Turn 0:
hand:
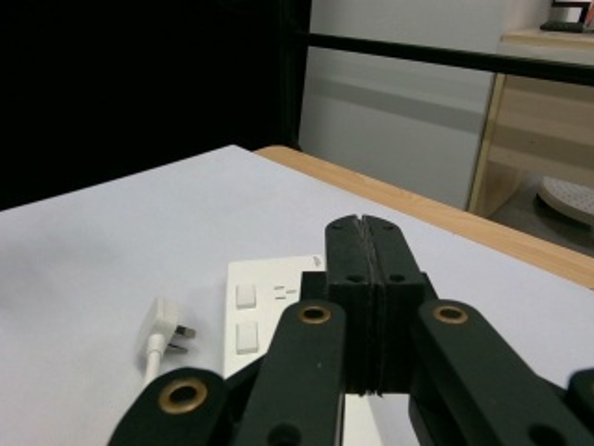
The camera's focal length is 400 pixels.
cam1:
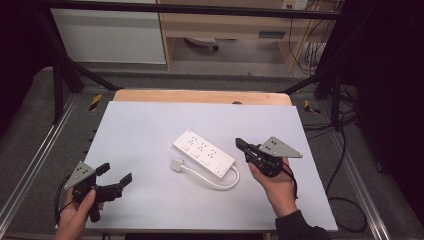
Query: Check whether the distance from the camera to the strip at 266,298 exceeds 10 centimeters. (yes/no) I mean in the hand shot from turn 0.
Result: yes
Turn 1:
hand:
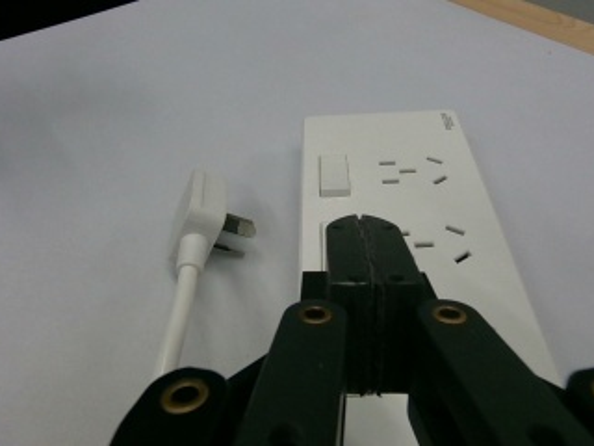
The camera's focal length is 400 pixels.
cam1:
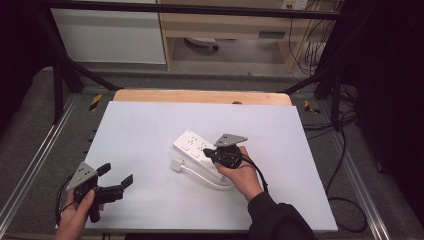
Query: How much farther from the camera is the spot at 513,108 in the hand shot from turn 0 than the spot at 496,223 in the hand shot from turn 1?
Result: 112.3 centimeters
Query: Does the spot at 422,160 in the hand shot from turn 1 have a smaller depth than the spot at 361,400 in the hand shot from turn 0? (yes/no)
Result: yes
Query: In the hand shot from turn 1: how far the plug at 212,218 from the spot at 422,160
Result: roughly 10.2 centimeters
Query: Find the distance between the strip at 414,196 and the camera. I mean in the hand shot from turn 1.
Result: roughly 17.9 centimeters
